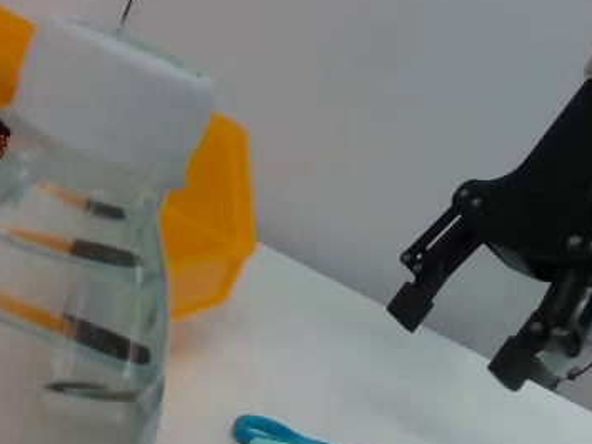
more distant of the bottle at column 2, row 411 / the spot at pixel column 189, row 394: spot at pixel column 189, row 394
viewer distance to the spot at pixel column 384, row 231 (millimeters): 866
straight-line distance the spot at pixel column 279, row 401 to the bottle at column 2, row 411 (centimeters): 39
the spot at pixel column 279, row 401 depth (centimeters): 54
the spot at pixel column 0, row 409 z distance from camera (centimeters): 16
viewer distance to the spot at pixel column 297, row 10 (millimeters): 867
